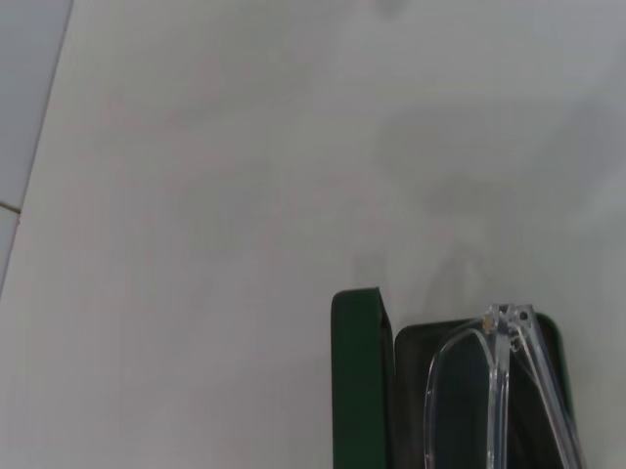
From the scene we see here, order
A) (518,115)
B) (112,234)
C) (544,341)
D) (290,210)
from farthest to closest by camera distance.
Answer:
(112,234), (290,210), (518,115), (544,341)

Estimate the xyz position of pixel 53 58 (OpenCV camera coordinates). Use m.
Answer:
(-0.196, -0.139, 0.466)

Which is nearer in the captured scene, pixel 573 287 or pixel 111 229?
pixel 573 287

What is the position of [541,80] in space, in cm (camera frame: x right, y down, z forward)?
(10.9, -7.3, 28.0)

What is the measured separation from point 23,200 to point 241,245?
0.20 metres

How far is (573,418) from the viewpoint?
0.22m

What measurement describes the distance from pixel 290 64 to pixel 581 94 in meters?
0.17

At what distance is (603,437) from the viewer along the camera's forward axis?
0.720 ft

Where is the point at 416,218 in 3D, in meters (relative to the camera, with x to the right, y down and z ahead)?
(0.053, -0.009, 0.286)

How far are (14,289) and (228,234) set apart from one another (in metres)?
0.17

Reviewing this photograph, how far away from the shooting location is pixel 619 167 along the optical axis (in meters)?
0.25

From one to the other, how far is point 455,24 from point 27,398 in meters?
0.33

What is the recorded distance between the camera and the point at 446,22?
0.32m

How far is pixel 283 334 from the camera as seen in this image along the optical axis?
11.74 inches

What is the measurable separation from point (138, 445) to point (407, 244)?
0.18 m

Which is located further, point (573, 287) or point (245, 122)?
point (245, 122)

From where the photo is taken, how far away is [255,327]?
307 mm

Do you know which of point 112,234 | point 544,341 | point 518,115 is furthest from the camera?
point 112,234

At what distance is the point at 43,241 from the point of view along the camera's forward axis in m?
0.41

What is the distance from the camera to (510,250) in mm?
259

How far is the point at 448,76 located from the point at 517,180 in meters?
0.07

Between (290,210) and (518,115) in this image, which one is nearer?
(518,115)

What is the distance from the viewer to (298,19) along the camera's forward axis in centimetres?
37.1
